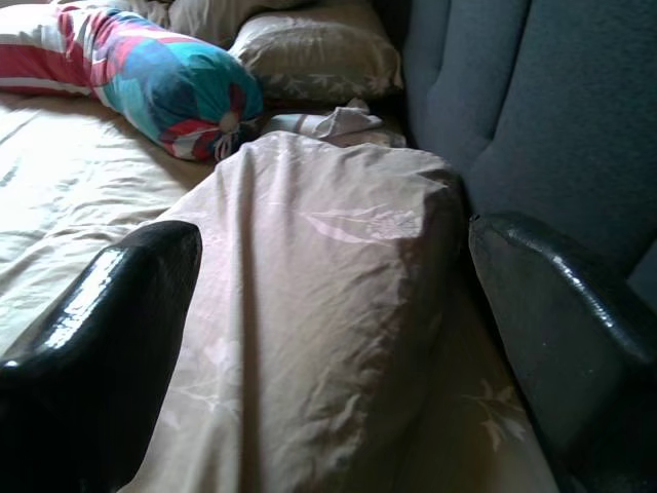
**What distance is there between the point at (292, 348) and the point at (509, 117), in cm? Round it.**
~33 centimeters

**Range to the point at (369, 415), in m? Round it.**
The point at (369, 415) sits about 0.31 meters away.

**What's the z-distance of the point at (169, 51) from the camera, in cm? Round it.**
The point at (169, 51) sits about 72 centimeters away.

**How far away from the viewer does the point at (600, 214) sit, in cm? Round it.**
32 centimeters, roughly.

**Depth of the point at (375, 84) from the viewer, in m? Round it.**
The depth is 0.89 meters.

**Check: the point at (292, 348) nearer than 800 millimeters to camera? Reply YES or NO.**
YES

